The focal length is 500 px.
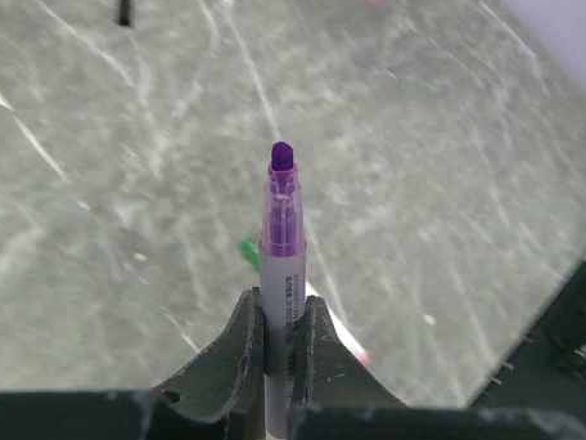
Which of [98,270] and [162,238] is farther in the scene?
[162,238]

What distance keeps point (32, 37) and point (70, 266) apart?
0.197 meters

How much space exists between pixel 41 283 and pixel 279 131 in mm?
231

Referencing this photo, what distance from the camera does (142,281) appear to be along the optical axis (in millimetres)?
363

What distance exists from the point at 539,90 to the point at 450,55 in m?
0.131

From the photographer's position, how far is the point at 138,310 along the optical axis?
0.354m

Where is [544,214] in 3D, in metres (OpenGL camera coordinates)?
(0.271, 0.006, -0.532)

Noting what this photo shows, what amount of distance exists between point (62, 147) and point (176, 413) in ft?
1.271

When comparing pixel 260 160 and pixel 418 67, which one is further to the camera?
pixel 418 67

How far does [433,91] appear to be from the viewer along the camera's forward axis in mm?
551

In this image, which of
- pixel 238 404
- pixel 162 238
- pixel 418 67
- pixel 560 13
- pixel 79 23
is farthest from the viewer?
pixel 560 13

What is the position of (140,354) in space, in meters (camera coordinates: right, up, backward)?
(-0.104, -0.092, -0.342)

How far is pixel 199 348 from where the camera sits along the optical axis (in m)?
0.357

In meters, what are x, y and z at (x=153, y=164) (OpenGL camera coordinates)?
(-0.110, 0.044, -0.405)

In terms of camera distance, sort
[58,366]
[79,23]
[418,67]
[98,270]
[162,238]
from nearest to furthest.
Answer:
[58,366] < [98,270] < [162,238] < [79,23] < [418,67]

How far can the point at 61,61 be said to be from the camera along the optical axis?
41.6cm

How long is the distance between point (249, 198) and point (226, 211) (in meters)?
0.024

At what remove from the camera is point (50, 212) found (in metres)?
0.362

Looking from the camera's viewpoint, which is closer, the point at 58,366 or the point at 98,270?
the point at 58,366

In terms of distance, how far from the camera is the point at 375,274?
43.0cm

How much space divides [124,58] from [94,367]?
257 millimetres

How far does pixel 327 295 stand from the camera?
0.407m

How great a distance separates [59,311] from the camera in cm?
33.7
